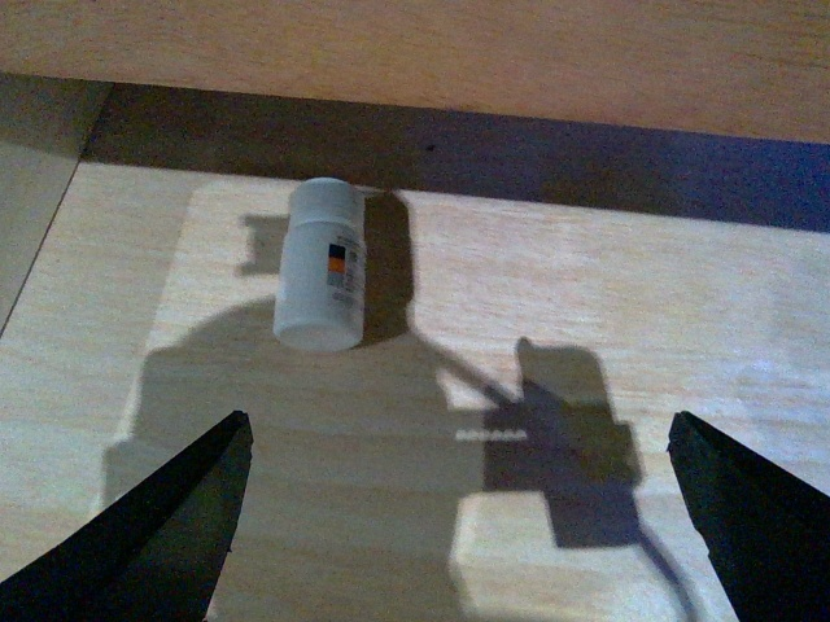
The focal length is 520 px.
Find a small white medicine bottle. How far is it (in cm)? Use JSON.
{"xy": [318, 314], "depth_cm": 15.7}
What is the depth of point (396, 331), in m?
0.184
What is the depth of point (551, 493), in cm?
16.2
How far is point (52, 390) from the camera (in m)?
0.177
